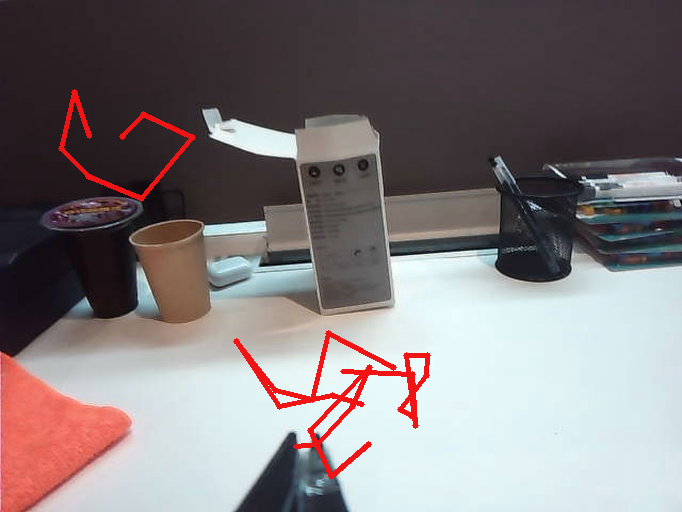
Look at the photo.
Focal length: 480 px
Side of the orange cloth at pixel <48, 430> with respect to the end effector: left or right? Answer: left
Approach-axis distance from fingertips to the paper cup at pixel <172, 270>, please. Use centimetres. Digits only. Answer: 35.6
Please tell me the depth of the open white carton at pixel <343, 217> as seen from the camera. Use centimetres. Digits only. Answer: 46.7
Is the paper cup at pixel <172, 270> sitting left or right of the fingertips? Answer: left
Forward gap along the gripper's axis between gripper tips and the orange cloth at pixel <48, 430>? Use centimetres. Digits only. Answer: 18.5
